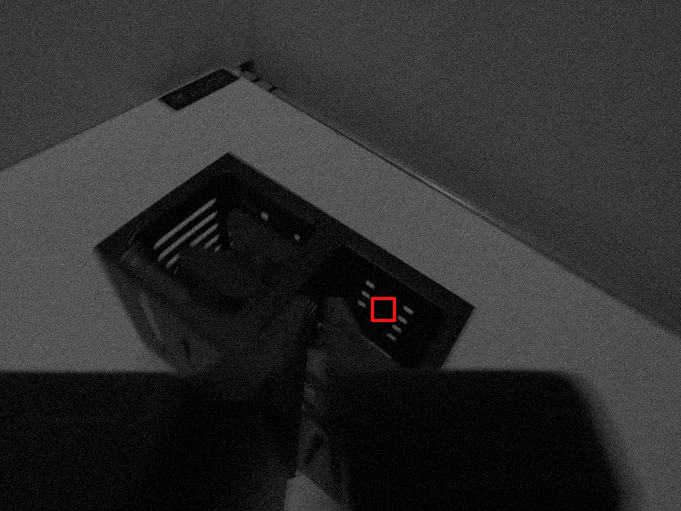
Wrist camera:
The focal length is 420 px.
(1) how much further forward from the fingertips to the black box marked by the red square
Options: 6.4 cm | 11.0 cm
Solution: 6.4 cm
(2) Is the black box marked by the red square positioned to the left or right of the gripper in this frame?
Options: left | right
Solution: right
